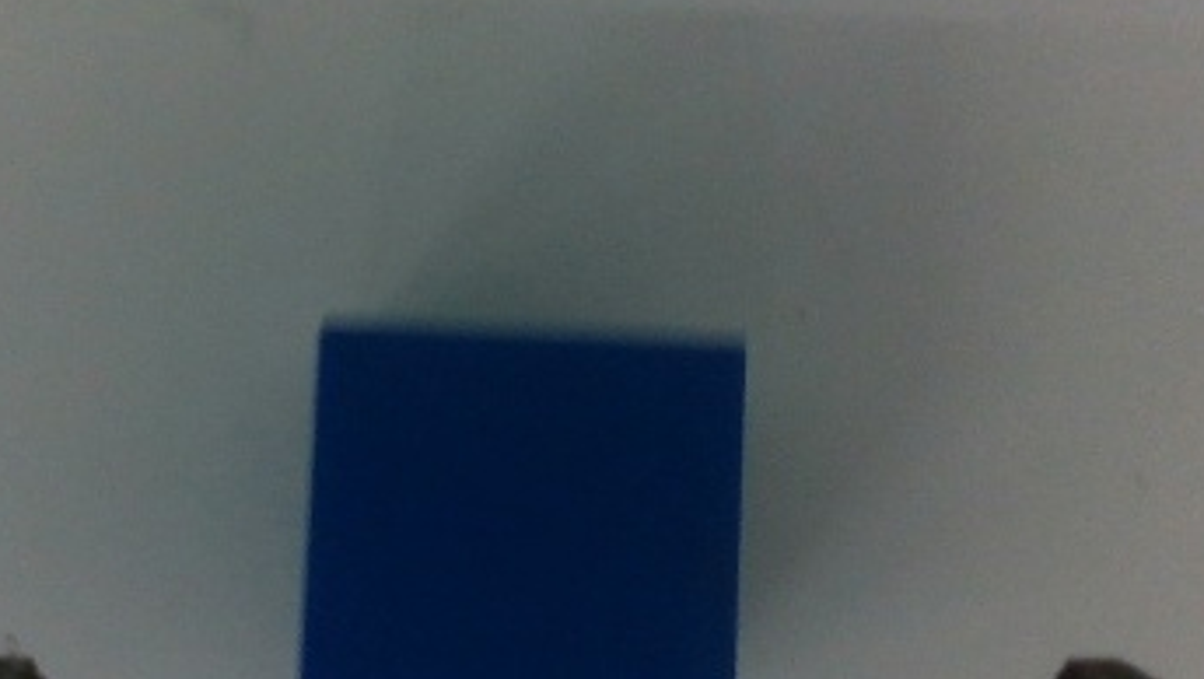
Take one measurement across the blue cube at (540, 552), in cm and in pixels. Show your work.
Physical size ~ 4.8 cm
Edges: (308, 542), (735, 562)
Apparent size = sqrt((735 - 308)**2 + (562 - 542)**2) = 427 px
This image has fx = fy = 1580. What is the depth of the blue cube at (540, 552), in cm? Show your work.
Distance from the camera = focal length * physical size / apparent size = 1580 * 4.8 / 427 = 17.8 cm
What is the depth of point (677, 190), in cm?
23.2
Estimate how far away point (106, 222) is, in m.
0.23
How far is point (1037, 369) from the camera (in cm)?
23.0
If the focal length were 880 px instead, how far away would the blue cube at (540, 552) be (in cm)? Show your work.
Distance from the camera = focal length * physical size / apparent size = 880 * 4.8 / 427 = 9.9 cm
